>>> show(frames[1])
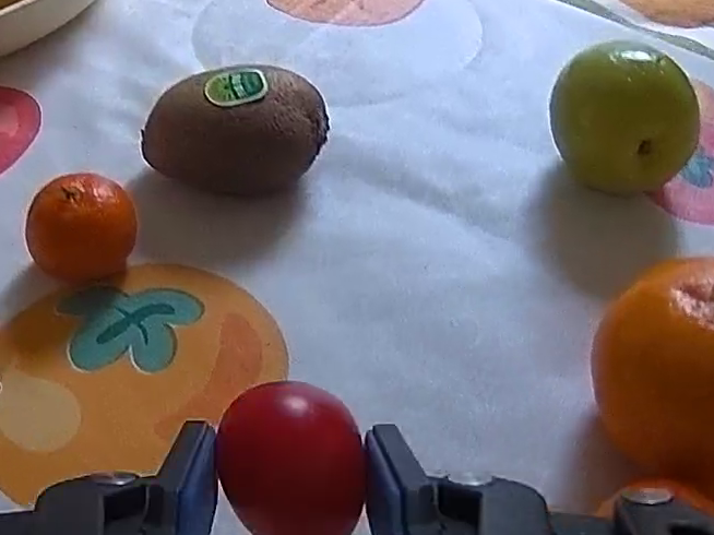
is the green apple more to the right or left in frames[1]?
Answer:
Right
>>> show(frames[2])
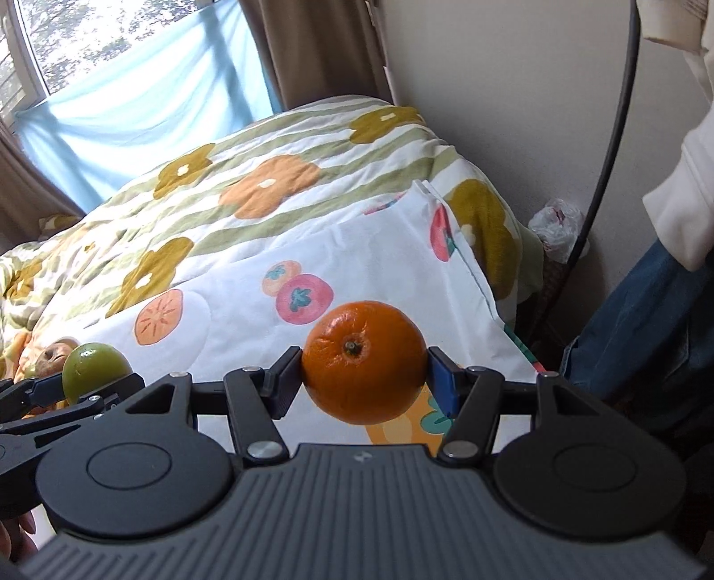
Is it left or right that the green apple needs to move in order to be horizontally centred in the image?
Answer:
Right
